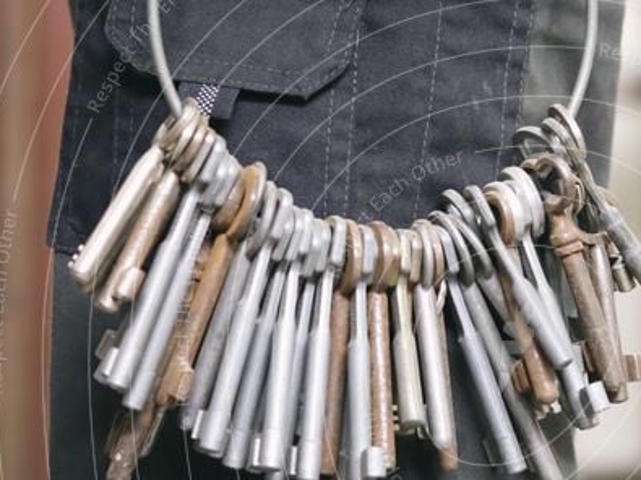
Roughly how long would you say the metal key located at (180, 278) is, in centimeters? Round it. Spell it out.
Ten centimetres
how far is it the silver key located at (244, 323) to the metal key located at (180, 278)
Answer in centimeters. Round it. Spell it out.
Three centimetres
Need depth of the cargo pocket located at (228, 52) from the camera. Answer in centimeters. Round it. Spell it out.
Seventy-four centimetres
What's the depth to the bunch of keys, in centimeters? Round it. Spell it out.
Seventy-four centimetres
